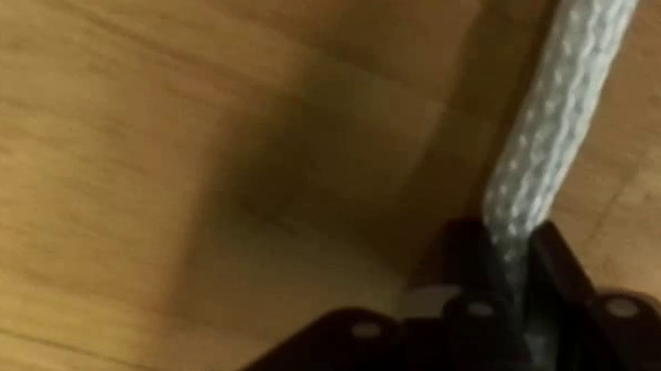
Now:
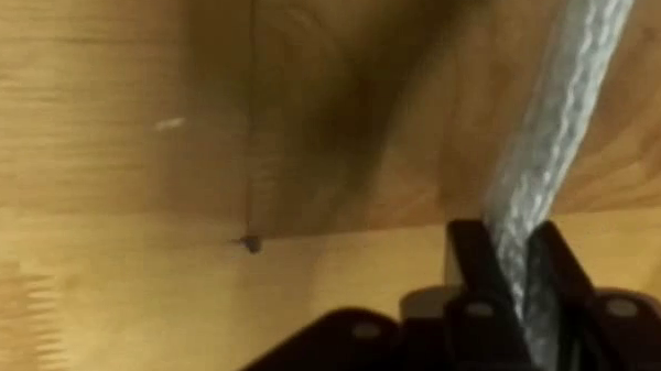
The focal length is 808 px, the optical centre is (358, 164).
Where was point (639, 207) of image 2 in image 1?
out of view
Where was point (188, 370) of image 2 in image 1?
out of view
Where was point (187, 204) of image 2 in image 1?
out of view
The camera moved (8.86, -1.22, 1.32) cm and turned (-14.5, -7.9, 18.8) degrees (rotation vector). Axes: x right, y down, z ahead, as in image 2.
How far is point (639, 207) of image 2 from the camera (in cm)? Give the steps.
Match in image 1: out of view, so can't triangulate
Depth by eye ~ 21.0 cm
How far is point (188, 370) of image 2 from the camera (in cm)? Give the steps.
Match in image 1: out of view, so can't triangulate
Depth by eye ~ 20.4 cm
